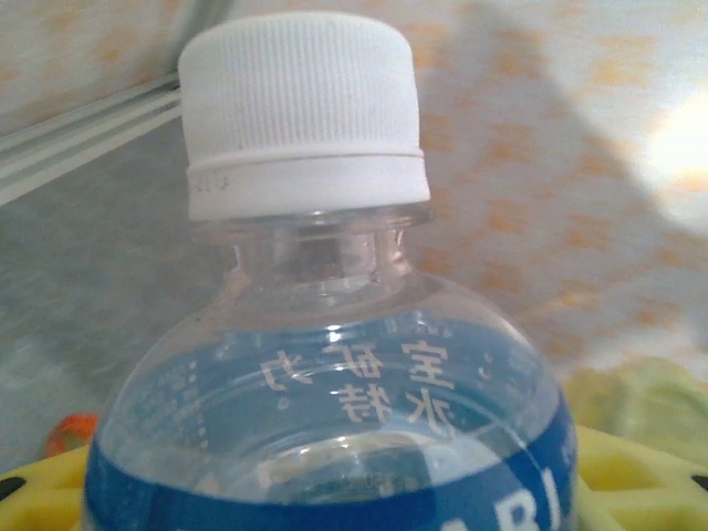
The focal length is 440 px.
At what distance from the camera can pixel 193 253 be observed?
442mm

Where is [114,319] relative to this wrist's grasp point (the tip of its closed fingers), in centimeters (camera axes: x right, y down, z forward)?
(-20.2, 1.0, 27.7)

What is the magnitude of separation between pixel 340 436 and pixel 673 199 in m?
0.528

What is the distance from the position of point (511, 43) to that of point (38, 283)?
48.2cm

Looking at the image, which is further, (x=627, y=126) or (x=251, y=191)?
(x=627, y=126)

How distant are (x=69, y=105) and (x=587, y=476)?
0.567 metres

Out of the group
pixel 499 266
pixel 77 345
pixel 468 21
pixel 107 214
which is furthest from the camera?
pixel 499 266

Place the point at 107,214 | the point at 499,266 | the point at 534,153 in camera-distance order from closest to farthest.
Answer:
the point at 107,214 → the point at 534,153 → the point at 499,266

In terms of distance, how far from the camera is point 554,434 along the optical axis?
6.8cm

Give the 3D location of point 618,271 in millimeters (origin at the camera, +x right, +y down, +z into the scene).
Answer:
(327, 6, 523)

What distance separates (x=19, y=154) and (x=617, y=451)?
0.503 meters

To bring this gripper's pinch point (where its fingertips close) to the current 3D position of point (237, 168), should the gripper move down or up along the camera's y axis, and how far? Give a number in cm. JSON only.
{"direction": "up", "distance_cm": 5.1}

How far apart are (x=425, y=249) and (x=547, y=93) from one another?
0.824 ft

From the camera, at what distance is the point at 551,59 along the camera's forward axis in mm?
423

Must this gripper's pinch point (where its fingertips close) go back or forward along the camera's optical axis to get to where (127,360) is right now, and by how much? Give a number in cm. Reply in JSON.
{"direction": "forward", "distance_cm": 26.9}

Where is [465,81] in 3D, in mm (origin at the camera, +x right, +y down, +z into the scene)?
(126, -200, 467)

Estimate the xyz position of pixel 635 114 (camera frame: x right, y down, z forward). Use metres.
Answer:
(0.281, -0.149, 0.422)

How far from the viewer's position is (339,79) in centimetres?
6.7

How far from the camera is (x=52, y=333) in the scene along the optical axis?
33.9 cm

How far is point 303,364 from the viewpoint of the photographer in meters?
0.071

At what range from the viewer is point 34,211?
0.369m

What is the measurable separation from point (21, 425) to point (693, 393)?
0.483 m

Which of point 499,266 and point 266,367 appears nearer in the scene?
point 266,367

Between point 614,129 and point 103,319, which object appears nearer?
point 103,319

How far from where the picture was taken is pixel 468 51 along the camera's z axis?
0.448 meters

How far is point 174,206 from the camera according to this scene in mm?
452

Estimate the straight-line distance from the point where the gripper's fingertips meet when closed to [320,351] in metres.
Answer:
0.030
